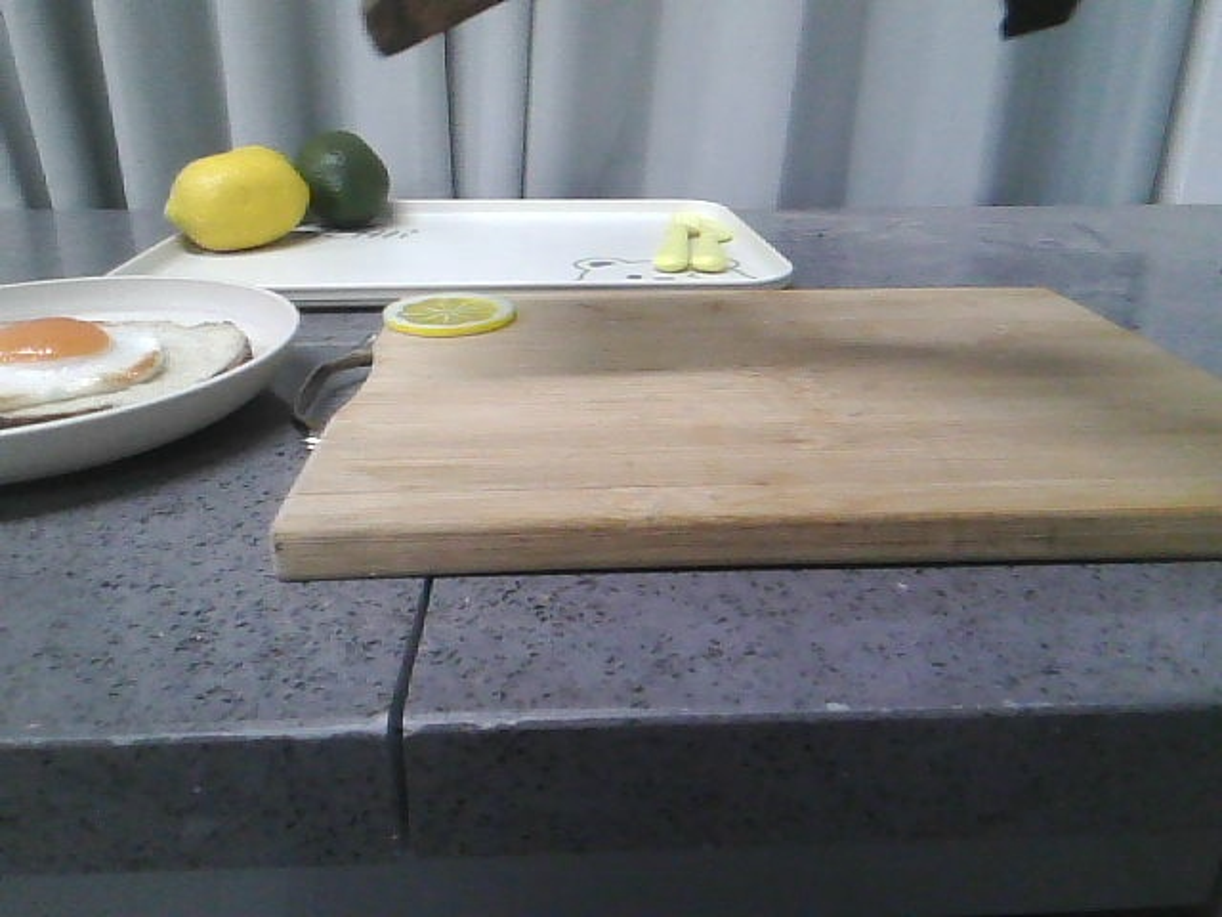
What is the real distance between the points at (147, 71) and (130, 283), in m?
0.423
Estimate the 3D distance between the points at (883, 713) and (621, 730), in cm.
5.9
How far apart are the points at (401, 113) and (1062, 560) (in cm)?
64.6
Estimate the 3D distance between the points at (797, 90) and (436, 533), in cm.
66.3
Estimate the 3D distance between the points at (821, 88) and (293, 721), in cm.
76.0
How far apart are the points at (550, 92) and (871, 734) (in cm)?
66.7
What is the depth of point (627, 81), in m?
0.816
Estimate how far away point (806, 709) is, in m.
0.211
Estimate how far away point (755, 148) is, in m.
0.799
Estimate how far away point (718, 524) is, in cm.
25.5
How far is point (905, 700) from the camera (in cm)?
21.2
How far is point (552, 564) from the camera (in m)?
0.258
